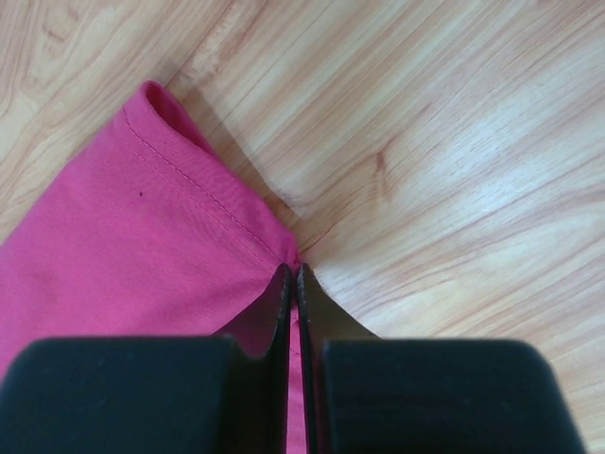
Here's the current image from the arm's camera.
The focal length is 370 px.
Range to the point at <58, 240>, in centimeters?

roughly 17.3 centimeters

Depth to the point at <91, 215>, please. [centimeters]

roughly 16.2 centimeters

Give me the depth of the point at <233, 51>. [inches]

roughly 5.0 inches

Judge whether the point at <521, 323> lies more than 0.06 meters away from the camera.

yes

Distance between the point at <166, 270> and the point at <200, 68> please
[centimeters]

roughly 8.8 centimeters

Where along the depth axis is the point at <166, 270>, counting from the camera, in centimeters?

roughly 16.6 centimeters

